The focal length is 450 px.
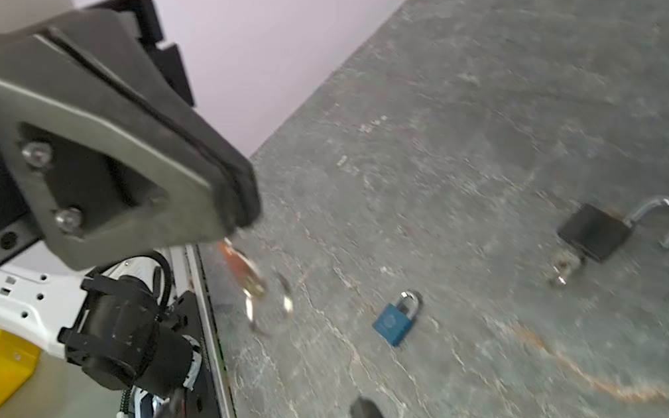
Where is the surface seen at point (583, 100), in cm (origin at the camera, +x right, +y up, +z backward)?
(20.7, 8.9, -41.1)

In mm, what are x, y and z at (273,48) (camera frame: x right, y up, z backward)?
(-96, 234, -669)

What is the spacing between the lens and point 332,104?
623 millimetres

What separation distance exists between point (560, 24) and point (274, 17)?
1.219 ft

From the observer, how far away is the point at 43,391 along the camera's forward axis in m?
0.650

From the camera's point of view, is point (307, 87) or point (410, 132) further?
point (307, 87)

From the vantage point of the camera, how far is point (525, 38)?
19.10 inches

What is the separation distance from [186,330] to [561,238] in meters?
0.401

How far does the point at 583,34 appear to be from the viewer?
1.464 ft

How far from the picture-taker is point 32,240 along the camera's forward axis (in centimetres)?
14.2

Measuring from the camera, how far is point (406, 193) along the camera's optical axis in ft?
1.524

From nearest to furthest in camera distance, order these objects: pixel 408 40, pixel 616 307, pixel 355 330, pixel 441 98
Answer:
1. pixel 616 307
2. pixel 355 330
3. pixel 441 98
4. pixel 408 40

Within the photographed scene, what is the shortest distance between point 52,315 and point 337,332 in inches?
10.16

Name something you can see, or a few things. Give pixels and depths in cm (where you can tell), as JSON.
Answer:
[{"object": "black padlock", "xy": [593, 233], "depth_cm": 34.0}, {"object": "key", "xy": [242, 267]}]

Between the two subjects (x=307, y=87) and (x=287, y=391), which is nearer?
(x=287, y=391)

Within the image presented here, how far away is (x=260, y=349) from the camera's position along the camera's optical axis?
1.517ft

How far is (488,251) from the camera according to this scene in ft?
1.265

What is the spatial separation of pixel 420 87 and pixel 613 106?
0.650 ft
